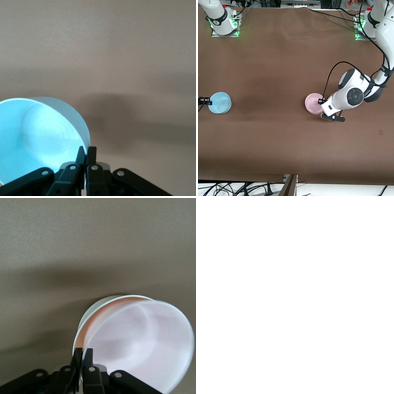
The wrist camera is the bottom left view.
**How far away from the viewer does the white bowl at <100, 305> sit? I need it in centimetres.**
17.8 centimetres

**Give the depth of the pink bowl at <145, 349> relative to the camera. I need it in centimetres.**
20.7 centimetres

**For this image, determine the depth of the surface at <155, 231>. I need it in centimetres.**
20.1 centimetres

**Work out how far the surface at <47, 259> is from the camera's viewpoint. I need it in centimetres.**
17.5 centimetres

**Judging from the image, how far is the surface at <155, 231> from the white bowl at <100, 305>? I need it in centimetres.**
11.7 centimetres

**Give the 3D distance separating the surface at <16, 329> and the pink bowl at <145, 349>. I need it in centimetres.**
16.4 centimetres

**the depth at the surface at <56, 234>? I need it in centimetres.**
17.2 centimetres

